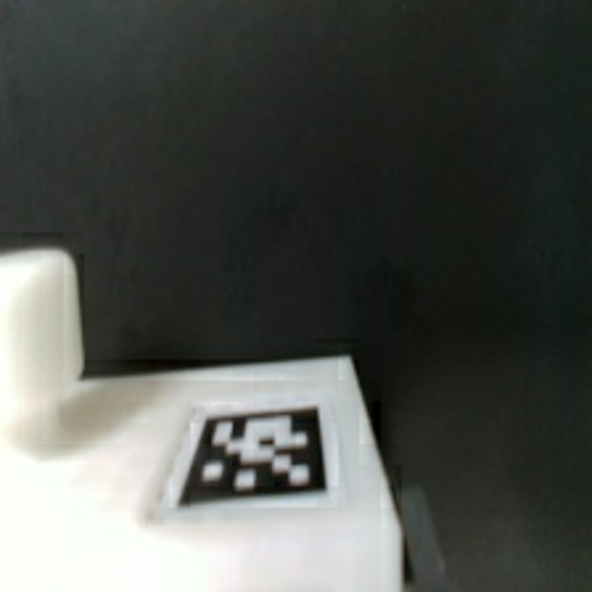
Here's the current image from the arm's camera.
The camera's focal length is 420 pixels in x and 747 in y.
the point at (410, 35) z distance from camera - 8.4 cm.
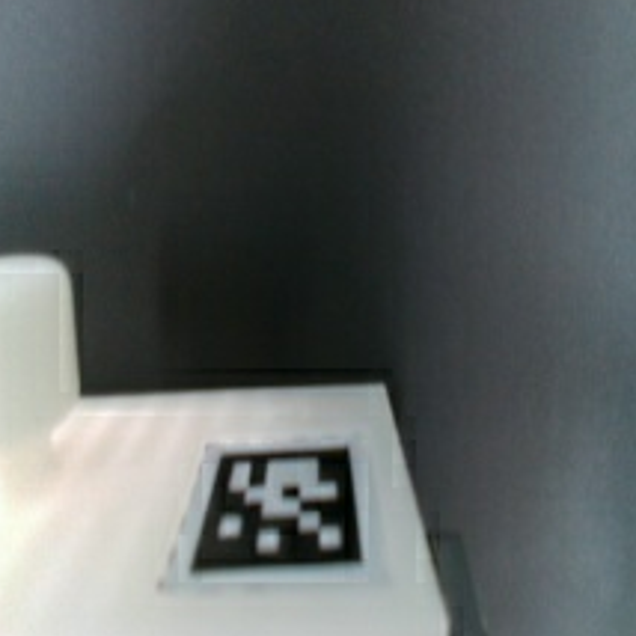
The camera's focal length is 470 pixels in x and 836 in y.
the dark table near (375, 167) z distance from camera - 8.4 cm.
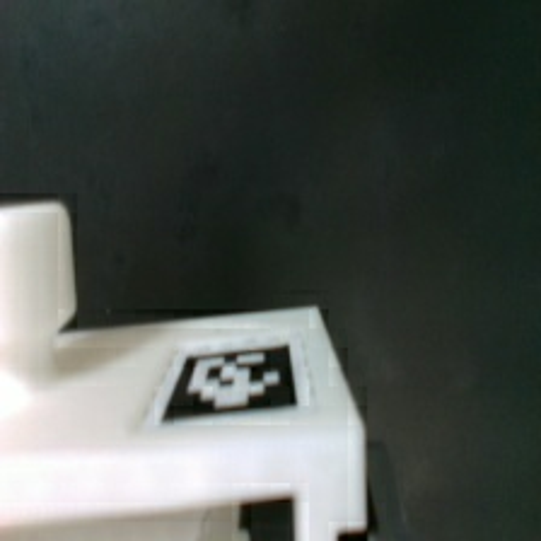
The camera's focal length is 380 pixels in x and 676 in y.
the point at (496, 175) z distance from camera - 12.9 cm.
